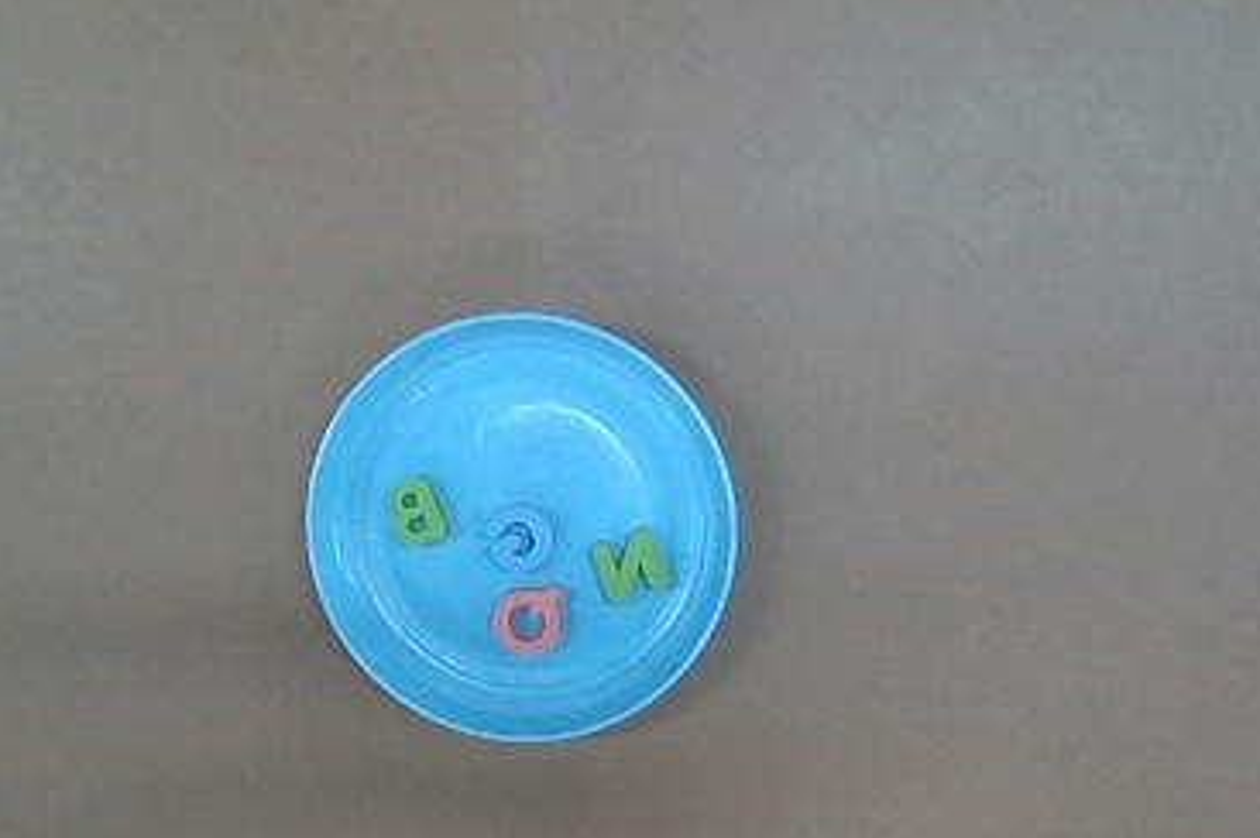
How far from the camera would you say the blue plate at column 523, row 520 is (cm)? 62.2
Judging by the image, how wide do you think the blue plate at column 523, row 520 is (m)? 0.197
